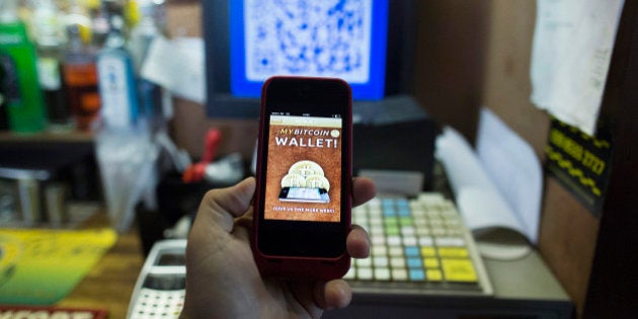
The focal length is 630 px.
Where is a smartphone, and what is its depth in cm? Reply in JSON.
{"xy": [303, 177], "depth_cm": 44.6}
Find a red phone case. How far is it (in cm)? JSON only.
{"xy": [300, 262], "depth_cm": 43.4}
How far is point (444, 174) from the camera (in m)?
0.661
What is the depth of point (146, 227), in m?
0.603
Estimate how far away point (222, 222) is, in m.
0.444
